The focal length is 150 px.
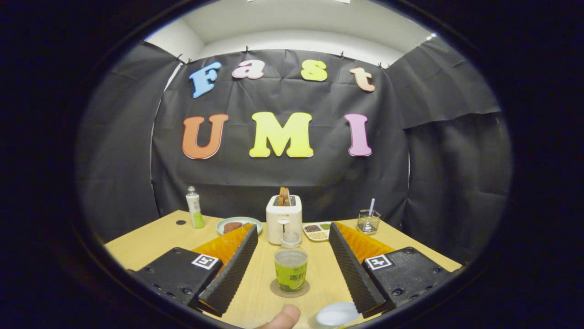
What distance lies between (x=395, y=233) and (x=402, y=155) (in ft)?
2.112

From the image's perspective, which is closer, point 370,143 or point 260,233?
point 260,233

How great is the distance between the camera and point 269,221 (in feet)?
1.541

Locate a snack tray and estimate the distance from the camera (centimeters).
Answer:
(317,231), 55.7 centimeters

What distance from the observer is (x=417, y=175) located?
0.748 meters

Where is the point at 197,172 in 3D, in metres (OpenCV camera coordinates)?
(-0.563, 0.030, 0.699)

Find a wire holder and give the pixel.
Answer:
(369, 221)

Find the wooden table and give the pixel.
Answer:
(150, 240)

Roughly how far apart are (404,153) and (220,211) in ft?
4.145

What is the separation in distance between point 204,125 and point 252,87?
40.2 cm

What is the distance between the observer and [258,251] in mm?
409

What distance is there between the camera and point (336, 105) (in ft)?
2.701

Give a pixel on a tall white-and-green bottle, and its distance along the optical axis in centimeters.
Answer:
(195,208), 48.9 centimeters

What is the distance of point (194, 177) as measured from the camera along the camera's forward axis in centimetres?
69.4

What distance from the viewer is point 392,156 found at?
2.761 ft

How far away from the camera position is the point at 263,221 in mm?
735

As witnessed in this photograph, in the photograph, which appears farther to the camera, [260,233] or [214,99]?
[214,99]

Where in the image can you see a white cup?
(336, 314)

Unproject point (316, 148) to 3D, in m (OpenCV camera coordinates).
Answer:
(0.113, -0.120, 0.792)

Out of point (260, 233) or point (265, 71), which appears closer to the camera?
point (260, 233)

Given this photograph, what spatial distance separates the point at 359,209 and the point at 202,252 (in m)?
0.893

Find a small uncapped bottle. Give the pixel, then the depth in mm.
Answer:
(290,265), 198 mm

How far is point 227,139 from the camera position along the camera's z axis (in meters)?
0.740
